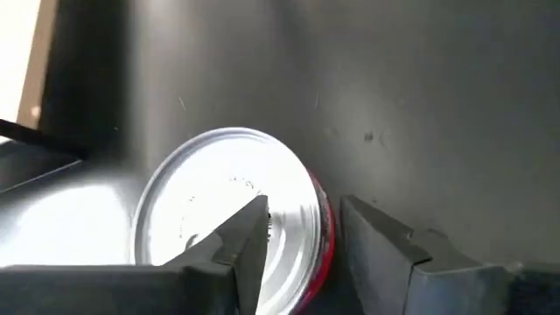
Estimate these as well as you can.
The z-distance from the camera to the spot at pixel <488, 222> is 111 mm.
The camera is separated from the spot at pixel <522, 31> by 129 mm.
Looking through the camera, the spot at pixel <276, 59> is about 172 mm away.
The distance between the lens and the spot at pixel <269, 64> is 173 mm.
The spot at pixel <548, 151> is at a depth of 112 mm.
